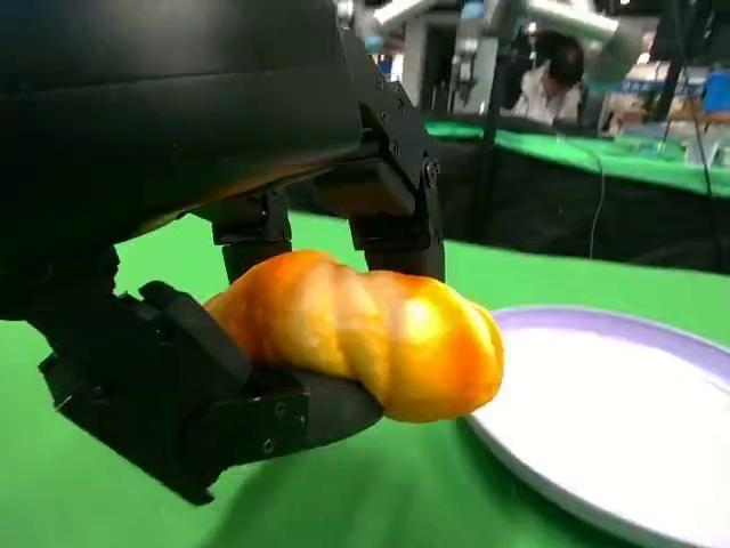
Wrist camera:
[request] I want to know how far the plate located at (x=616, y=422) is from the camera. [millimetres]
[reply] The camera is 243 mm from the plate located at (x=616, y=422).
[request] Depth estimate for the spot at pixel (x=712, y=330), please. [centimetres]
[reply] I'd estimate 36.8 cm.
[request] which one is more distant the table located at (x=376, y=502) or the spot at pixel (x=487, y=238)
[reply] That would be the spot at pixel (x=487, y=238).
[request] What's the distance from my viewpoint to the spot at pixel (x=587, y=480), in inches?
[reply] 8.0 in from the camera.
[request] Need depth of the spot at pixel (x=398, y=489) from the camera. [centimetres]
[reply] Roughly 19.5 cm.
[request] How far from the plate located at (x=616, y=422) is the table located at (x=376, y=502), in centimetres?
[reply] It's about 14.4 cm.
